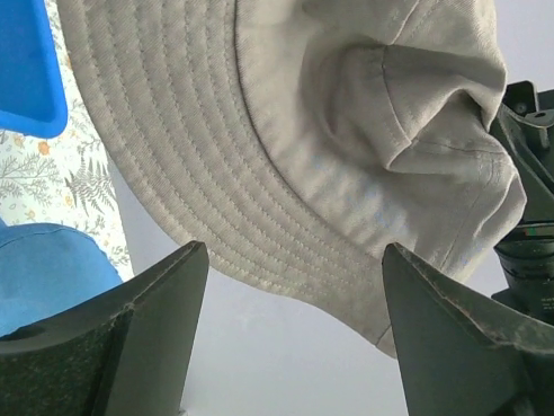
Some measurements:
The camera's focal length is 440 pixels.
find the forward offset of the blue cloth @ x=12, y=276 from the fingertips along the tool axis
(in centimeters) Answer: 4.4 cm along the approach axis.
Tell me the sideways offset of the blue cloth relative to the end effector. (in centimeters) Answer: 16.4 cm left, more or less.
